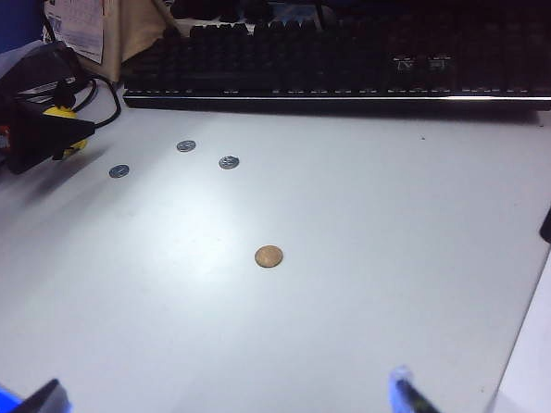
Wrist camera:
Q: Distance, please: fingertips to the golden coin. Report lengths in cm.
A: roughly 20.6 cm
